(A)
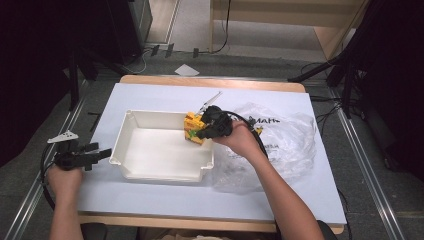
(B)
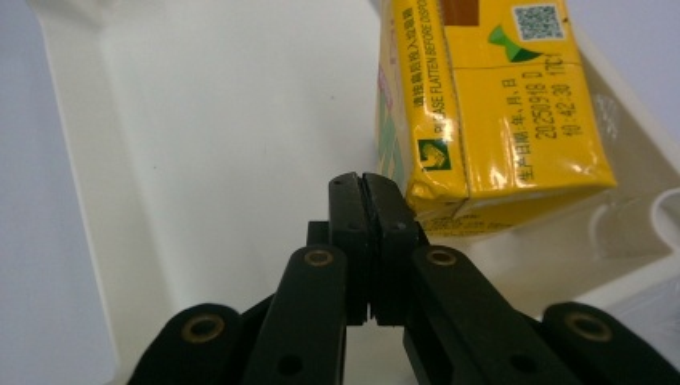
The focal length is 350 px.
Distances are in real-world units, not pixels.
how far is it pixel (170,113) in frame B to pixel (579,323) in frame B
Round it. 0.22 m
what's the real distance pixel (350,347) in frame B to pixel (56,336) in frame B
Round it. 0.16 m
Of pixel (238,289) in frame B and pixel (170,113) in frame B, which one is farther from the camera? pixel (170,113) in frame B
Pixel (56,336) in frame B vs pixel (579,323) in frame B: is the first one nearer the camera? no
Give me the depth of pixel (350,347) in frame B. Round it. 0.16 m
